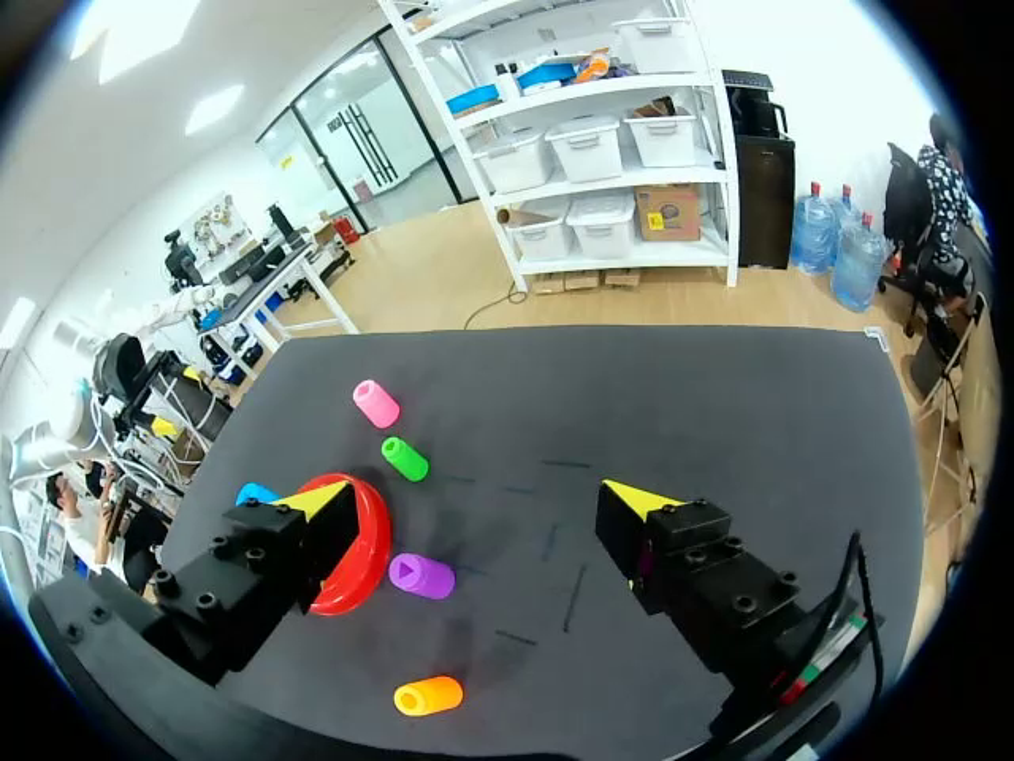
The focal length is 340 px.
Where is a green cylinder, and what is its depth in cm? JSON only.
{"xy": [409, 463], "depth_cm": 31.8}
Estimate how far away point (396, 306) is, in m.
2.228
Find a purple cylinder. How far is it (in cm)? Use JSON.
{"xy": [417, 574], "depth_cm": 21.3}
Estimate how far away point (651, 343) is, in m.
0.338
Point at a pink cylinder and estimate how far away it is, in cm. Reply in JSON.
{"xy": [371, 397], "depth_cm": 38.2}
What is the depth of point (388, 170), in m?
3.159
